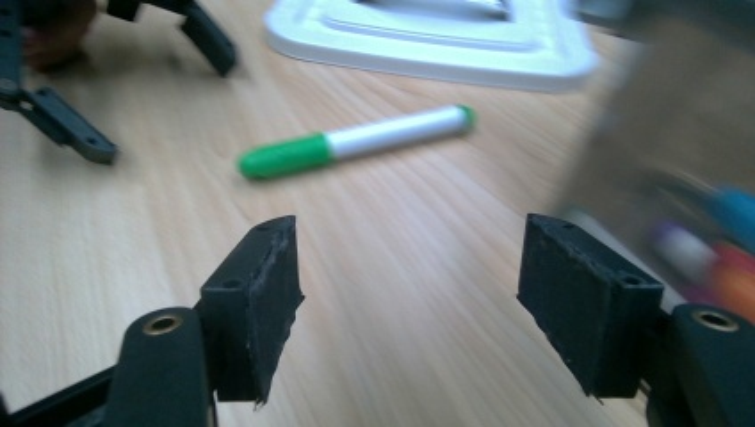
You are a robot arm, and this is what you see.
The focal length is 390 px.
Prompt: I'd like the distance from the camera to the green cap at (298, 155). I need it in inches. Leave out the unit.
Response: 7.8

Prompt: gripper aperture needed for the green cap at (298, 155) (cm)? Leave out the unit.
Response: 1.6

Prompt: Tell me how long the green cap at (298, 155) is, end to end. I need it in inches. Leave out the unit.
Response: 1.8

